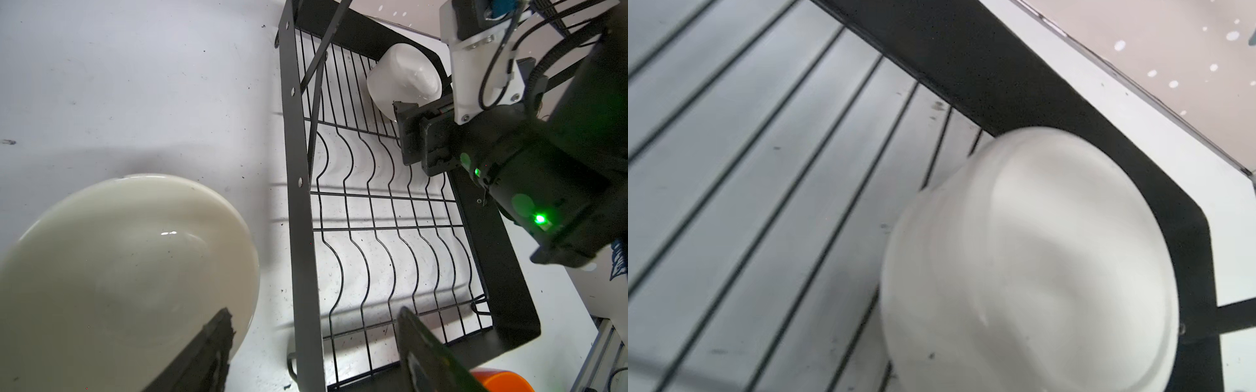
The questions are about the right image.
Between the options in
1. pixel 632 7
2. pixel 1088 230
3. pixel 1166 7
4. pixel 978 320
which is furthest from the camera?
pixel 1166 7

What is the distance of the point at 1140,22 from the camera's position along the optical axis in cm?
34.0

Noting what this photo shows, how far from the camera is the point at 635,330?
5.55 inches

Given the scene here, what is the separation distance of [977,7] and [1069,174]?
7.5 centimetres

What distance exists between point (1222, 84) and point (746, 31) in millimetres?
403

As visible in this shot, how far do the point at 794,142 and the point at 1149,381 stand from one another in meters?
0.152

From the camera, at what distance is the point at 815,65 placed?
0.627 ft

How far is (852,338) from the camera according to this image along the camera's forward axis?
163 mm

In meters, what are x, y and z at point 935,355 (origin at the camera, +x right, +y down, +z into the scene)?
(0.000, 0.044, 0.130)

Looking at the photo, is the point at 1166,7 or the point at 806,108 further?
the point at 1166,7

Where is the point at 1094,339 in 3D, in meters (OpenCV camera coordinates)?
(0.048, 0.042, 0.125)

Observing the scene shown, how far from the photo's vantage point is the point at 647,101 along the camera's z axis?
16.4 cm

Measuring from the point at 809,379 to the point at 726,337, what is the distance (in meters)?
0.027

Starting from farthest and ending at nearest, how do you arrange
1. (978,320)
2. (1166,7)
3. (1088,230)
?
(1166,7) → (1088,230) → (978,320)

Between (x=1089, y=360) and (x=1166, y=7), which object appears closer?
(x=1089, y=360)

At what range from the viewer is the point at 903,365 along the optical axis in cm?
14.3

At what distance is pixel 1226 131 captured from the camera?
416mm

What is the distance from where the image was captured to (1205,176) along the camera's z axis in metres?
0.362

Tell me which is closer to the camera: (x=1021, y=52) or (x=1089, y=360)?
(x=1089, y=360)

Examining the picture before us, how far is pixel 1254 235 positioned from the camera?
1.219ft

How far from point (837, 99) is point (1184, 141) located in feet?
1.058

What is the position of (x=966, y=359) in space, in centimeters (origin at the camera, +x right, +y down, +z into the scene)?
(0.8, 4.2, 12.0)

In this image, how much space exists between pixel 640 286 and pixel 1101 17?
0.341m
